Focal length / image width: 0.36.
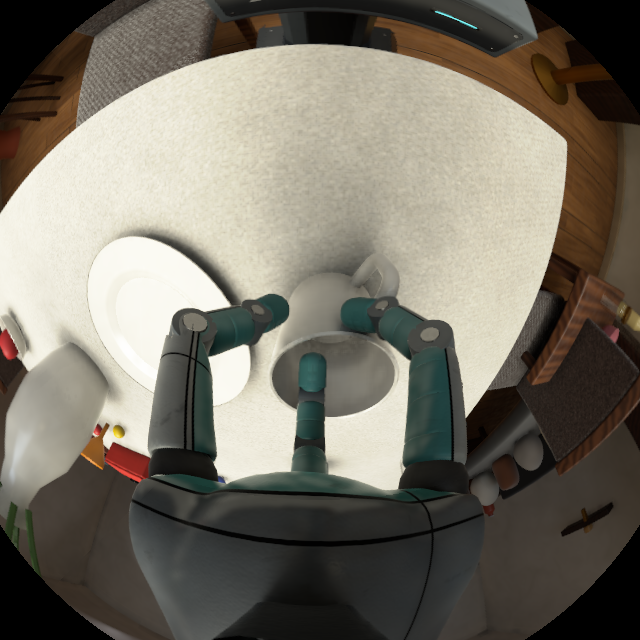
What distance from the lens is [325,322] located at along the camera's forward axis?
0.429 feet

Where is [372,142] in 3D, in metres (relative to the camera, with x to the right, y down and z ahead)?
(0.042, -0.142, 0.141)

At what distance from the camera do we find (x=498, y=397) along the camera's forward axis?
1.605m

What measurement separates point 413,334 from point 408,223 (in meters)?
0.139

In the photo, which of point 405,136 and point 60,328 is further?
point 60,328

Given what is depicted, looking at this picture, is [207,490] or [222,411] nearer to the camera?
[207,490]

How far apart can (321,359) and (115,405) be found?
0.583 metres

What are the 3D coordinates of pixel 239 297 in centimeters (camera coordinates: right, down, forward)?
(-8.1, -2.3, 21.9)

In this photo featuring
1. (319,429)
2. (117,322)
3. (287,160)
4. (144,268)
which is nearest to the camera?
(319,429)

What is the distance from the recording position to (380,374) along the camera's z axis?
0.171m

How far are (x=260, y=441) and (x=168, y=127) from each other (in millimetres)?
484

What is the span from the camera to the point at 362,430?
1.163ft

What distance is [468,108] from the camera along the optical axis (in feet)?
0.359

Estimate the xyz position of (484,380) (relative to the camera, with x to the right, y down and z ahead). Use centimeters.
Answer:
(26.5, 9.7, 29.4)

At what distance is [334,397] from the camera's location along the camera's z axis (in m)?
0.185

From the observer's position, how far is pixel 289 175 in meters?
0.158

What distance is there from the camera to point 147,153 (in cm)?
13.2

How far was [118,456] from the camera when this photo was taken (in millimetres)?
512

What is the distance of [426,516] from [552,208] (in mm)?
327

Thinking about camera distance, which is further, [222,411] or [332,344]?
[222,411]

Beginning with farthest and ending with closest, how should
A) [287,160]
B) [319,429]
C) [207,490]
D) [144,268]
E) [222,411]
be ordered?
[222,411] → [144,268] → [287,160] → [319,429] → [207,490]

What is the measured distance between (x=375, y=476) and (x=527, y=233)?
2.047ft

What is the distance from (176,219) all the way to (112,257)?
95 mm
